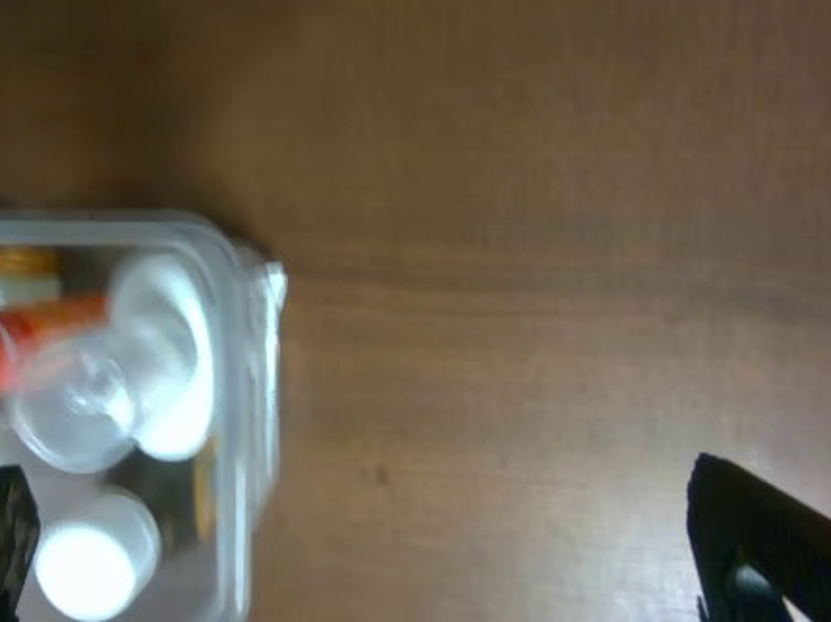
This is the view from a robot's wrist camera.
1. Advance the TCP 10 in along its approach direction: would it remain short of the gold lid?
no
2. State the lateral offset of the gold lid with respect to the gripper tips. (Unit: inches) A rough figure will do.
left by 5 in
